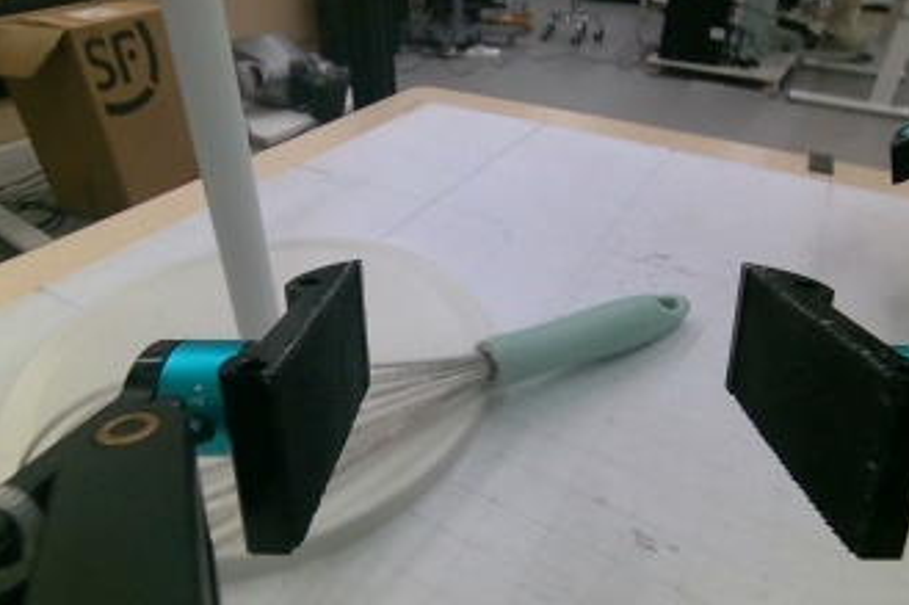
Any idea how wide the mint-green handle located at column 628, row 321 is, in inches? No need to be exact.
around 1in
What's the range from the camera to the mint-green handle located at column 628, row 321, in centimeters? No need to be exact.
around 29cm
